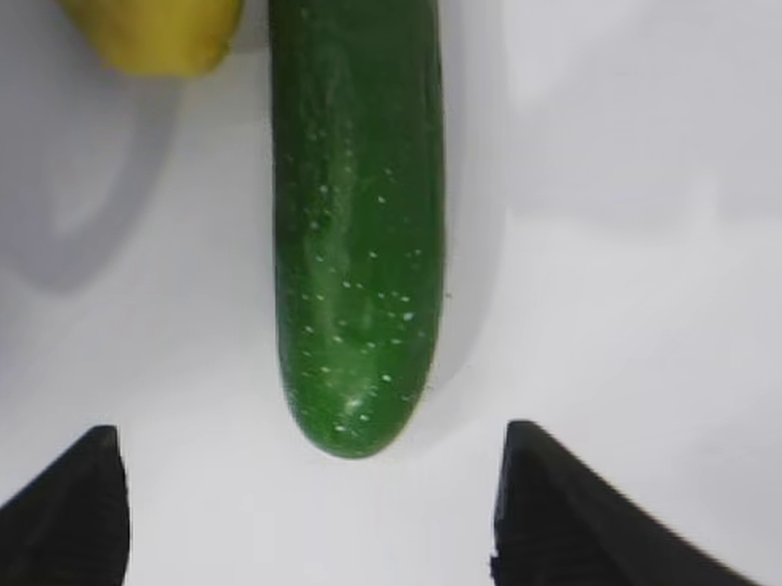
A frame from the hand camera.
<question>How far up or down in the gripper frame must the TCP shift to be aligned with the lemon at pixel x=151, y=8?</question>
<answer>6.2 centimeters up.</answer>
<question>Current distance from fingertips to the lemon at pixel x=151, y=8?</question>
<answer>About 12.4 centimeters.</answer>
